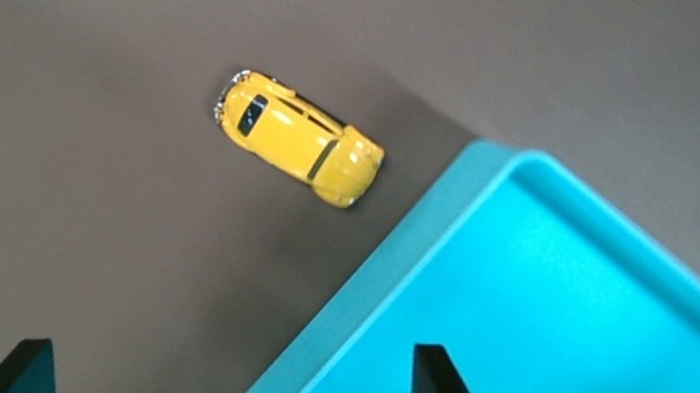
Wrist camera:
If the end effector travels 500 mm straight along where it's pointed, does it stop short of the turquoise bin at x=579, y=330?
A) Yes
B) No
B)
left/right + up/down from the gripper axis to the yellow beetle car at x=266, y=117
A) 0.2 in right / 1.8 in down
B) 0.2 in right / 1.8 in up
B)
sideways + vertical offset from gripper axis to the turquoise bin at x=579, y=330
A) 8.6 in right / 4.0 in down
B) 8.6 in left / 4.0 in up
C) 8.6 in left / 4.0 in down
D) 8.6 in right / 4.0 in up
A)
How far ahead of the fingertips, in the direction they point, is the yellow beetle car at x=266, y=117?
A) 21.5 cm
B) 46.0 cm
A)
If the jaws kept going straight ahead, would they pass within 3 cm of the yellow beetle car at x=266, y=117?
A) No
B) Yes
A)
